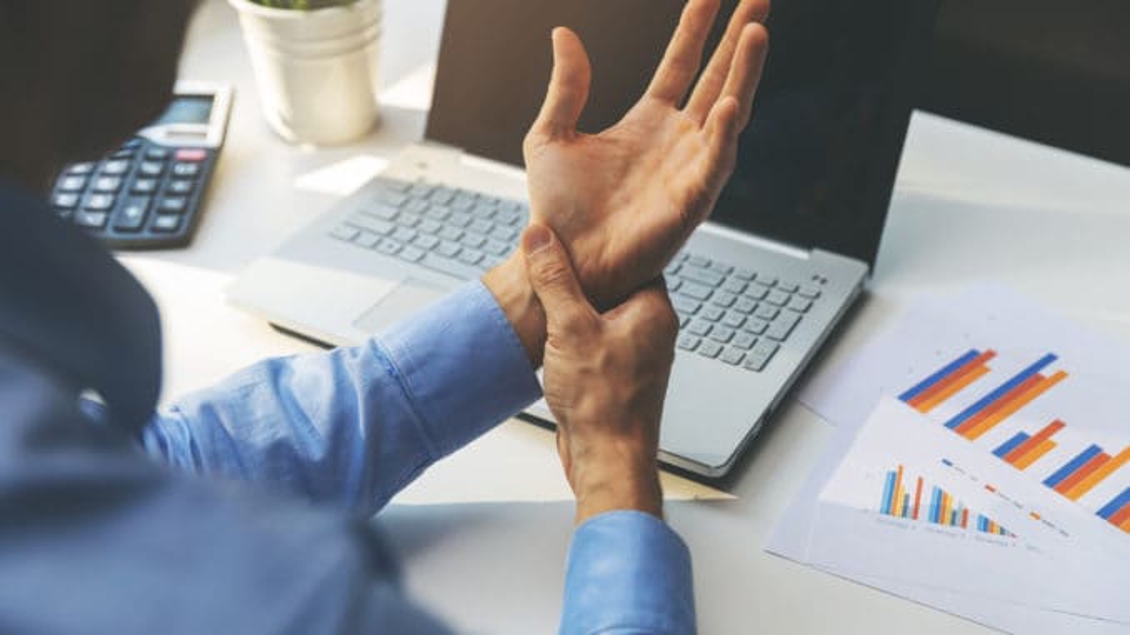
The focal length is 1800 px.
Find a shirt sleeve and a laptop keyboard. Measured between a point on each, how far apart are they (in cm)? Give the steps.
Shirt sleeve: pixel (355, 409), depth ≈ 104.8 cm
Laptop keyboard: pixel (497, 229), depth ≈ 123.7 cm
Gap across the image ≈ 13.7 cm
Depth gap = 123.7 - 104.8 = 18.9 cm
Distance = sqrt(gap across the image^2 + depth gap^2) = sqrt(13.7^2 + 18.9^2) = 23.3 cm
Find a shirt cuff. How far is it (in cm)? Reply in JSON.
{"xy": [462, 367], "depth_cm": 106.0}
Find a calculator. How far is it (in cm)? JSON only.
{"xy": [150, 175], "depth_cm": 127.5}
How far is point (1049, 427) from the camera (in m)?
1.092
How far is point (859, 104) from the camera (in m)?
1.160
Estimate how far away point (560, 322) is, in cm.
104.2
